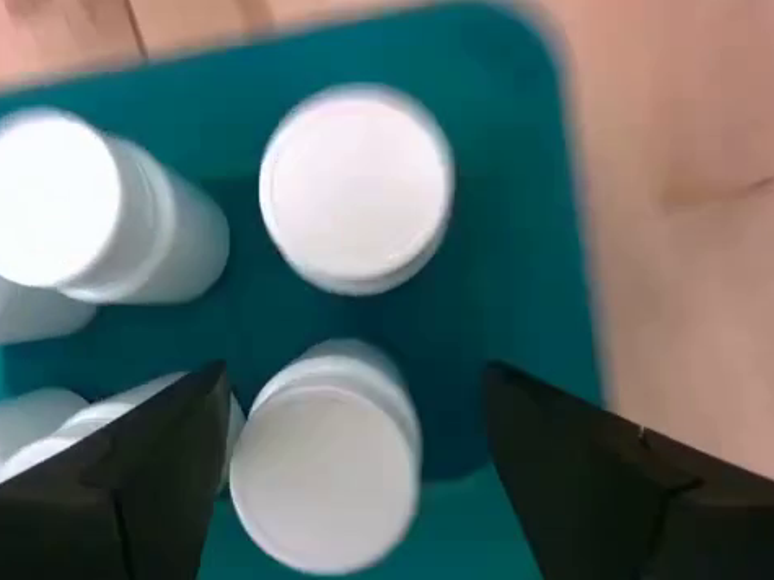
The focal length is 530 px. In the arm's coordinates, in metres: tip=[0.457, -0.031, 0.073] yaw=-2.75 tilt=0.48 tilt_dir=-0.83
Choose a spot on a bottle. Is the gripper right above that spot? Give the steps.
Bottle: at (329, 458)
Going straight down, the gripper lands at: (357, 384)
Offset right in the image ~ -0.006 m
Offset up in the image ~ -0.014 m
Image right, in the arm's axes = (cos(yaw), sin(yaw)) = (cos(-2.75), sin(-2.75)) = (-0.924, -0.382)
Image up, in the arm's axes = (-sin(yaw), cos(yaw)) = (0.382, -0.924)
Move = offset right * image right + offset up * image up = -0.006 * (-0.924, -0.382) + (-0.014) * (0.382, -0.924) = (0.000, 0.015) m
Goal = tip + move = (0.457, -0.031) + (0.000, 0.015) = (0.457, -0.016) m
Distance to move = sqrt(0.000**2 + 0.015**2) = 0.015 m
Lined up (within 0.02 m)? 0.015 < 0.02, so yes
